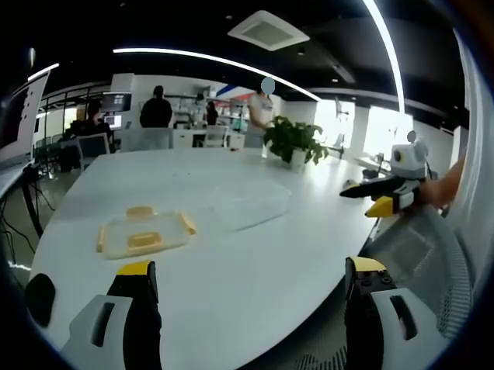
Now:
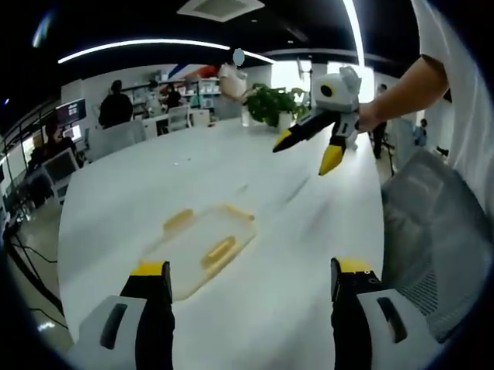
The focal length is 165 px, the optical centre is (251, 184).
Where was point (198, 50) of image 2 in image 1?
[245, 73]
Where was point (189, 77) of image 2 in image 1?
[235, 100]
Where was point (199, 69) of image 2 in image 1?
[247, 94]
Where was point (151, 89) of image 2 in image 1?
[197, 102]
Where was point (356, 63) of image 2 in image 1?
[397, 109]
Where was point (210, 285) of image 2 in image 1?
[128, 260]
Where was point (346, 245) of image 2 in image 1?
[262, 290]
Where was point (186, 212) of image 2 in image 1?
[146, 208]
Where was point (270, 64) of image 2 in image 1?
[315, 102]
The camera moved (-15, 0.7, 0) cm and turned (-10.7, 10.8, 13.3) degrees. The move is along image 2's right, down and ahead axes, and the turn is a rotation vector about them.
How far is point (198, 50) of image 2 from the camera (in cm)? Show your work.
Same point in image 1: (245, 73)
Lens distortion: too large to triangulate
Depth by eye ≈ 364.2 cm
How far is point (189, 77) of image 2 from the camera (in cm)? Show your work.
Same point in image 1: (235, 100)
Lens distortion: too large to triangulate
Depth by eye ≈ 334.4 cm
